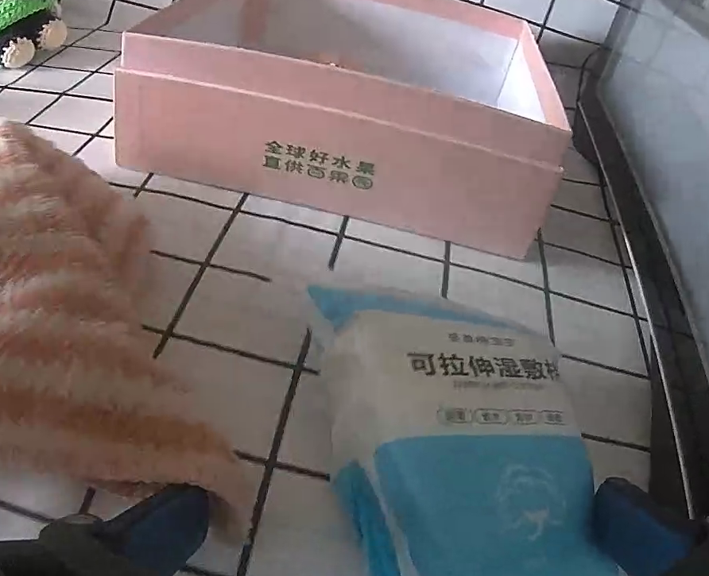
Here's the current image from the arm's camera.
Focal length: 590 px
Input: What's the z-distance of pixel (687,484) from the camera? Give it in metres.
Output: Roughly 0.16 m from the viewpoint.
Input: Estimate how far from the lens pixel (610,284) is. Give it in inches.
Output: It's 11 in away.
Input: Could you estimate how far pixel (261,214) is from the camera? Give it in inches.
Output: 10 in from the camera.
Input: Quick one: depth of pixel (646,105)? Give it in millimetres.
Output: Roughly 299 mm.
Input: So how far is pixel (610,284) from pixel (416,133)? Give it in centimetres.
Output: 12 cm or so.
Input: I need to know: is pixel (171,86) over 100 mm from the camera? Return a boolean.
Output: True
